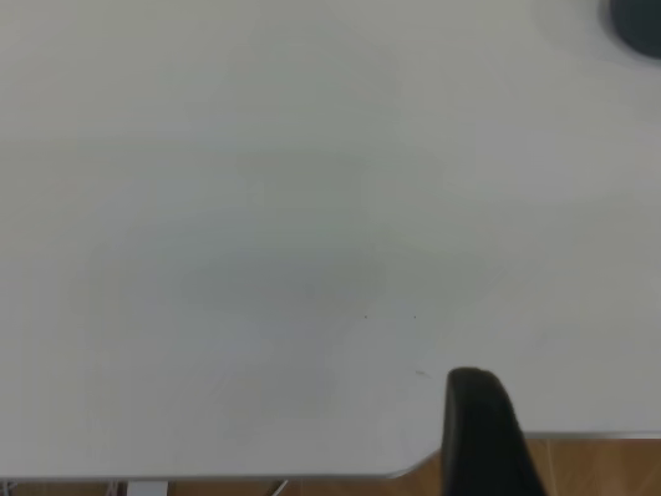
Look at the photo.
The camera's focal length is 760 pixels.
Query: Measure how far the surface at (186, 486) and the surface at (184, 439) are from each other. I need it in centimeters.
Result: 97.4 cm
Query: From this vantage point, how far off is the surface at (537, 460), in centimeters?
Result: 143.0 cm
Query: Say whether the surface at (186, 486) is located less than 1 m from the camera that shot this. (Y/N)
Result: N
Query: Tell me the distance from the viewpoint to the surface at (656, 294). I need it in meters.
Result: 0.503 m
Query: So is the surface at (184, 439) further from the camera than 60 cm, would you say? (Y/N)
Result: N
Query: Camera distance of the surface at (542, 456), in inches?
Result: 56.4 in
